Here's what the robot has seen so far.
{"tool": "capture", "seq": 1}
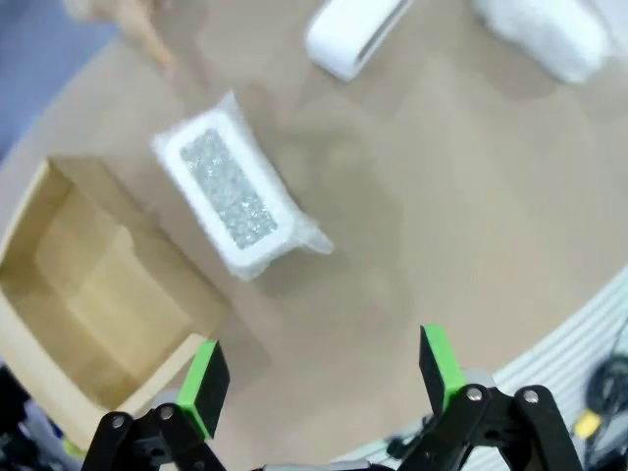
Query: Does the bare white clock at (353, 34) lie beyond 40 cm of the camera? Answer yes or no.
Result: no
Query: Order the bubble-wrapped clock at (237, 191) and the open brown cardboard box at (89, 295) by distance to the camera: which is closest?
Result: bubble-wrapped clock
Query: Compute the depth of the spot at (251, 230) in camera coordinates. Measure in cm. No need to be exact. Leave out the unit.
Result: 31
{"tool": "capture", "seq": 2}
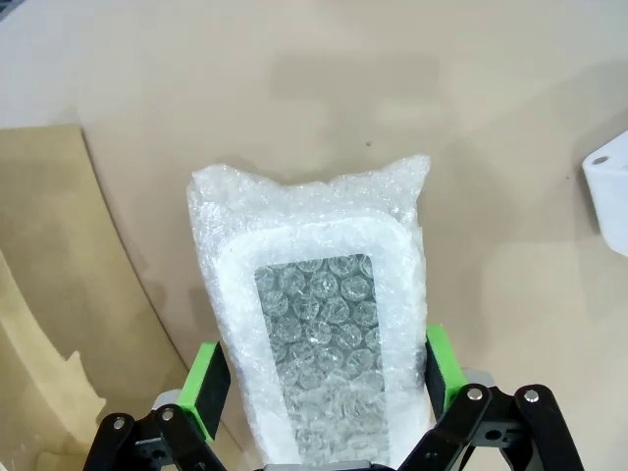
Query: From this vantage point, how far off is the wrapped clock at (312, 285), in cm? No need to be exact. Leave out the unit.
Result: 12
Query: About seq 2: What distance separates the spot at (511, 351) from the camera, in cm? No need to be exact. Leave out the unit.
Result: 18
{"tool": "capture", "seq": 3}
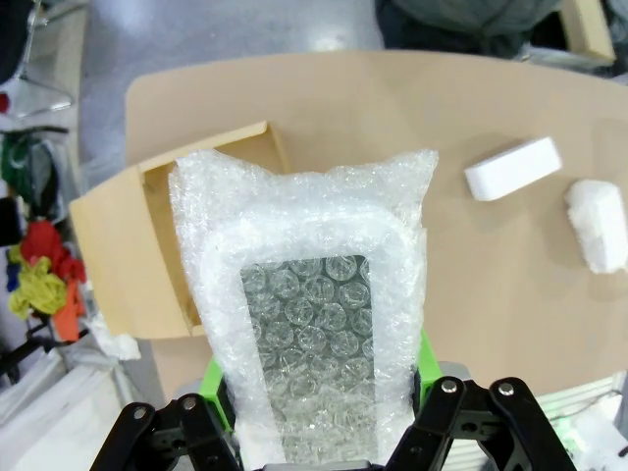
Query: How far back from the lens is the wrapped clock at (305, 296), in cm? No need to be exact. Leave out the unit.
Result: 10
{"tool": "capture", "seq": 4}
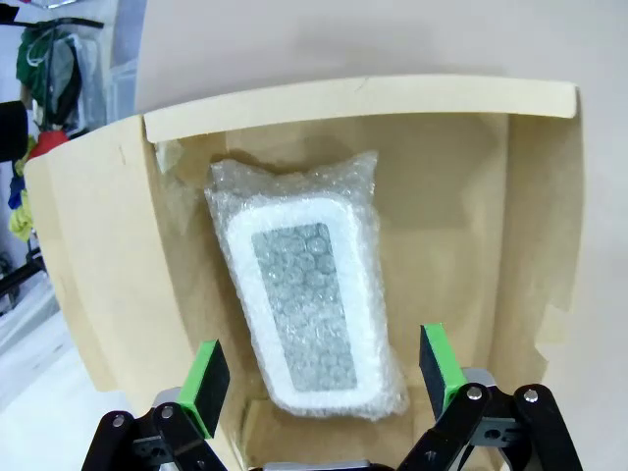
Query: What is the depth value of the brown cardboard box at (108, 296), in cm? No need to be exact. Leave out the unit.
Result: 21
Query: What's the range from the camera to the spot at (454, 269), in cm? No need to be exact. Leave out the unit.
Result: 23
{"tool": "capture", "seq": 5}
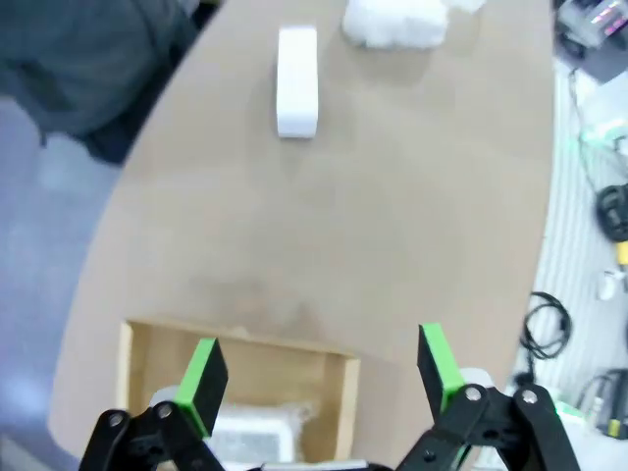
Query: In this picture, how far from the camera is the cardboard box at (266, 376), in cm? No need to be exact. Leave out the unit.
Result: 41
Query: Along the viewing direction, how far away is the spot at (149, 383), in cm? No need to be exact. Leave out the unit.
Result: 39
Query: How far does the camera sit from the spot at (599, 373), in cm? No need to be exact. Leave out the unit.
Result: 60
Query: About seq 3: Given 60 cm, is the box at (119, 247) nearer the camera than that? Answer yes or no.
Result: yes
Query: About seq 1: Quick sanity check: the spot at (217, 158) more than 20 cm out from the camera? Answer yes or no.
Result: yes
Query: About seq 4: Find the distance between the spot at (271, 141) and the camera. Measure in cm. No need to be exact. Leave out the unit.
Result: 22
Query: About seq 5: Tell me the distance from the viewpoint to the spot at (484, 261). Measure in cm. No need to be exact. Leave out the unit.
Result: 46
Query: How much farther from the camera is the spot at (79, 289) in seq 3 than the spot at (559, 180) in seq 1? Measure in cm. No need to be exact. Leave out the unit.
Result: 102
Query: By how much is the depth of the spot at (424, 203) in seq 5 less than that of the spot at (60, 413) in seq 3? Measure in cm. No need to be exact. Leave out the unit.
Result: 66
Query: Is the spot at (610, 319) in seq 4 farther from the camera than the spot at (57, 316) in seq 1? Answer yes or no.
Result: no
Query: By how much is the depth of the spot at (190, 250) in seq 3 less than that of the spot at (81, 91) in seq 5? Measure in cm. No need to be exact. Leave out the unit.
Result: 34
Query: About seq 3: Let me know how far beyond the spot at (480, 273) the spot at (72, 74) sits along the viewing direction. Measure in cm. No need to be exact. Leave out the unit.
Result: 83
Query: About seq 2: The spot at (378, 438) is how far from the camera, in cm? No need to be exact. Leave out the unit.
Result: 13
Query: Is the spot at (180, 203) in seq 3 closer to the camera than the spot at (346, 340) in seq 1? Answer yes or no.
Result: yes
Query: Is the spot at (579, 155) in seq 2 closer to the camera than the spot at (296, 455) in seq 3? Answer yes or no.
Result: no
